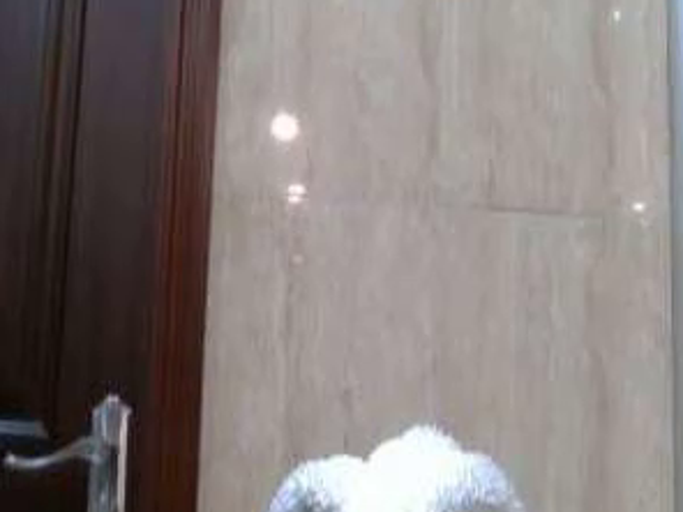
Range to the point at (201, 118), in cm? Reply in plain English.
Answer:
Its depth is about 82.4 cm.
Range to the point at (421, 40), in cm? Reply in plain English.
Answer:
Its depth is about 86.7 cm.
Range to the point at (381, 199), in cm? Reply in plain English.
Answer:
Its depth is about 83.9 cm.
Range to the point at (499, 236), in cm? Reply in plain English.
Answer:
Its depth is about 83.8 cm.
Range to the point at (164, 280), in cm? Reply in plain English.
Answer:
Its depth is about 80.0 cm.
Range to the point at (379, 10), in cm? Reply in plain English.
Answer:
Its depth is about 87.0 cm.
